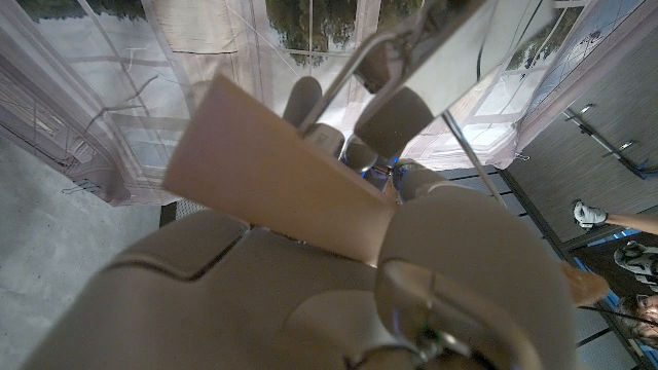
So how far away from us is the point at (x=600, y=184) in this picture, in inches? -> Around 57.0 inches.
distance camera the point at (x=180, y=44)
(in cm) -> Around 40.7 centimetres.
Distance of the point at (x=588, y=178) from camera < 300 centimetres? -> Yep.
